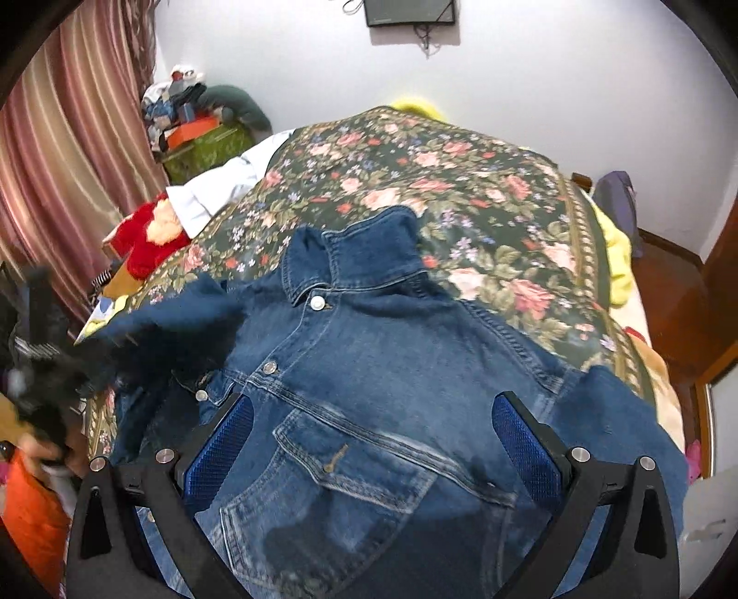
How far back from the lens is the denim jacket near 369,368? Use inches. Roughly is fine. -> Roughly 10in from the viewpoint.
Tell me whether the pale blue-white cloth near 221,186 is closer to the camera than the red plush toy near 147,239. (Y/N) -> N
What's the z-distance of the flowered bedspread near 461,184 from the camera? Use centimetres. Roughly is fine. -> 39cm.
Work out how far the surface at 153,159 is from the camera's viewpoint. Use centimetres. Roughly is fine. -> Depth: 117cm.
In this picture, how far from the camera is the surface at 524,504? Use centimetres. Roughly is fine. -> It's about 14cm away.
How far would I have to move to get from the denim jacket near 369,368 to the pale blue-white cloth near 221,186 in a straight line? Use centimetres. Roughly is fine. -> Somewhere around 63cm.
